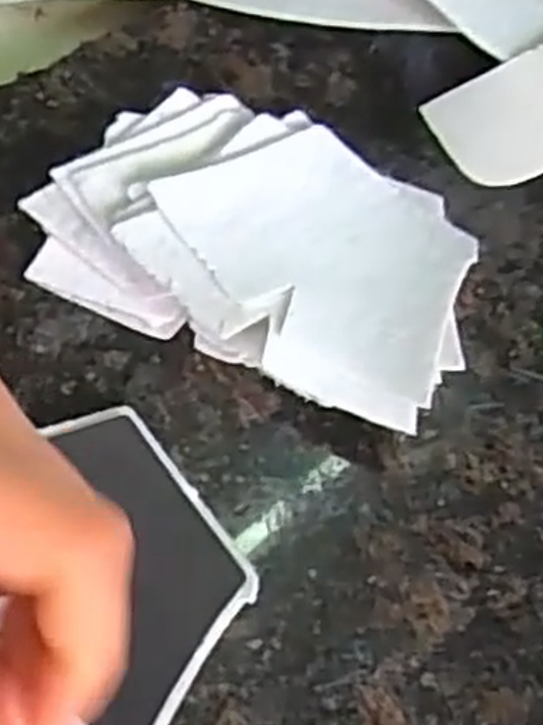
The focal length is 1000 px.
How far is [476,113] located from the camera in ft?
1.204

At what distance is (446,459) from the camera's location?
32.6 centimetres

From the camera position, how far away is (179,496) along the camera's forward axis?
30.9cm

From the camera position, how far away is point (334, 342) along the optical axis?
0.308 metres

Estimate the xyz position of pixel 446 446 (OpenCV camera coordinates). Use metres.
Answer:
(0.058, 0.028, 0.328)

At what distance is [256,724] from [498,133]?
22.2cm

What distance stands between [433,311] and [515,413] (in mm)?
51

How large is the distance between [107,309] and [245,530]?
85 mm

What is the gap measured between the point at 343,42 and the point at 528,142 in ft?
0.261

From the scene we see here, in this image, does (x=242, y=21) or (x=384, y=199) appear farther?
(x=242, y=21)

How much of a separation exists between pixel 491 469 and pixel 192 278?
4.57 inches

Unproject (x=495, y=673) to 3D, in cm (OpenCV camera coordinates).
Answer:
(6.8, 9.4, 30.3)

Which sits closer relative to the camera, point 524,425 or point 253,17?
point 524,425

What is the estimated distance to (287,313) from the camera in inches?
12.27

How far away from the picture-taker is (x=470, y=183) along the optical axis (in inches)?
14.33

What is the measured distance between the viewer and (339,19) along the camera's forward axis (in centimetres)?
37.4

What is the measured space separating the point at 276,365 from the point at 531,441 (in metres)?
0.093

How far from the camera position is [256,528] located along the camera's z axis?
0.312 metres

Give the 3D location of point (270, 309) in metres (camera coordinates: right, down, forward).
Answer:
(0.000, -0.017, 0.312)

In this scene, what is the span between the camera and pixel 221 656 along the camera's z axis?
0.298 metres
